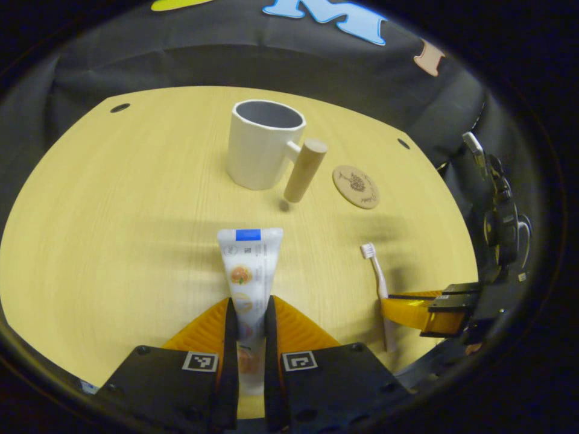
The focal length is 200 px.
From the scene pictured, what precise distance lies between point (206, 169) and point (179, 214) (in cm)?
8.5

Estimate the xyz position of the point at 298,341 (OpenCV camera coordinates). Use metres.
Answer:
(0.009, 0.076, 0.085)

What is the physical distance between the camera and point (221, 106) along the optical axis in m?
0.343

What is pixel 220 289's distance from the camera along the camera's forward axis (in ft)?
0.531

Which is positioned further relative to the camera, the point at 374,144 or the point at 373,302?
the point at 374,144

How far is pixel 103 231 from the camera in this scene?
0.140 metres

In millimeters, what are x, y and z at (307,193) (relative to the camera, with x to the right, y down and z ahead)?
(26, -38, 270)

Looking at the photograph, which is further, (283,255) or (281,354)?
(283,255)

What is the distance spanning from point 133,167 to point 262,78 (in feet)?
1.674

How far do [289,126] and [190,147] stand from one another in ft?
0.508

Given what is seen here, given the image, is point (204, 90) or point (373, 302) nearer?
point (373, 302)

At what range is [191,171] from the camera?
0.226 metres

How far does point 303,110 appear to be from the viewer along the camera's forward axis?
435mm

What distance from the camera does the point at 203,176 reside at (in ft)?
0.745

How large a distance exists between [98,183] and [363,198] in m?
0.412

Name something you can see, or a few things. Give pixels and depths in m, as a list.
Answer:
- coaster [356,186]: 0.318 m
- cup [263,143]: 0.179 m
- table [118,229]: 0.150 m

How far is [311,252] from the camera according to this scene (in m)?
0.219

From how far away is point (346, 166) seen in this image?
0.342 m
